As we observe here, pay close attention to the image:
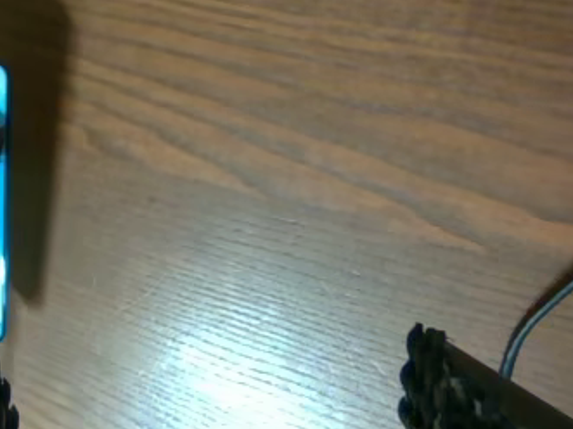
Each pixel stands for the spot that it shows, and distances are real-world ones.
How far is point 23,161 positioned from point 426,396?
0.29 m

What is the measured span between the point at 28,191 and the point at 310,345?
0.18 meters

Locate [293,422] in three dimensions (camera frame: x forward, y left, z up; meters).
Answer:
(0.292, -0.002, -0.105)

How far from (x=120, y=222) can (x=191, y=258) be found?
4.6 cm

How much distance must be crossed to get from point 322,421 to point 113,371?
11.9cm

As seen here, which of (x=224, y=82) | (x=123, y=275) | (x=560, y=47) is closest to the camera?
(x=560, y=47)

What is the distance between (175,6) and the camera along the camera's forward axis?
0.28 meters

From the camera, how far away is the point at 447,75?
10.31 inches

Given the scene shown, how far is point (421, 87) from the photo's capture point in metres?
0.27

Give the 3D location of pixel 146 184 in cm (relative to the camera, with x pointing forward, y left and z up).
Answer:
(29.8, 7.6, 1.6)

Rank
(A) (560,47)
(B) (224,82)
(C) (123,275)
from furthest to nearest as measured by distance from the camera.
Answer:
(C) (123,275) > (B) (224,82) > (A) (560,47)

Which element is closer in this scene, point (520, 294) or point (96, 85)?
point (520, 294)

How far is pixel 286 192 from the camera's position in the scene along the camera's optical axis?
11.10 inches

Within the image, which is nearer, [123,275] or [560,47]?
[560,47]

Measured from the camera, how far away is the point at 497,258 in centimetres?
26.5

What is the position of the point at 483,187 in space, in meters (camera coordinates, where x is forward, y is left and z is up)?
(0.263, -0.084, 0.012)

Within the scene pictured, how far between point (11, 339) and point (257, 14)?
241 millimetres

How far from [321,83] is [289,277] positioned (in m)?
0.10

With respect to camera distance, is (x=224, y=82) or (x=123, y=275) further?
(x=123, y=275)

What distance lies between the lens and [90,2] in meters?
0.29

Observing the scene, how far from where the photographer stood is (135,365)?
1.015 feet

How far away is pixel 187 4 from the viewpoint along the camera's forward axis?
0.931 ft

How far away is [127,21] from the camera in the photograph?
0.29 m
